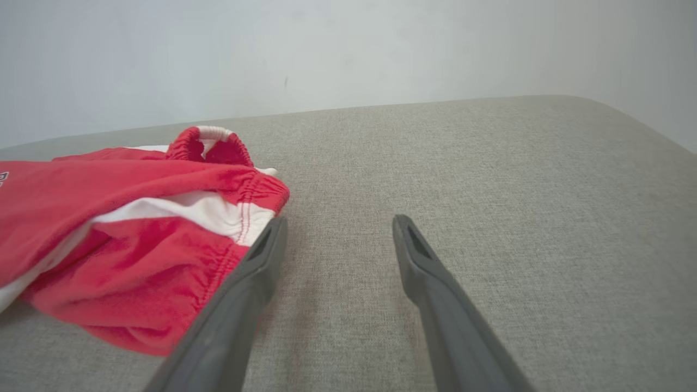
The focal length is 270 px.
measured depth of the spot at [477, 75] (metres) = 0.485
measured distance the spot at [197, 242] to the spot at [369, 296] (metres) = 0.091
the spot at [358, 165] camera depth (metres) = 0.237
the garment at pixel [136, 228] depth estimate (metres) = 0.121
